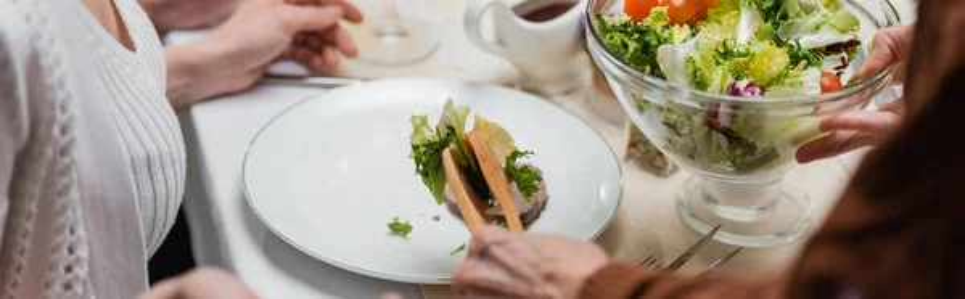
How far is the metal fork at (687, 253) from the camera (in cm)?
92.1
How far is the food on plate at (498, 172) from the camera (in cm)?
93.5
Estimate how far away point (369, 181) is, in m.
1.015
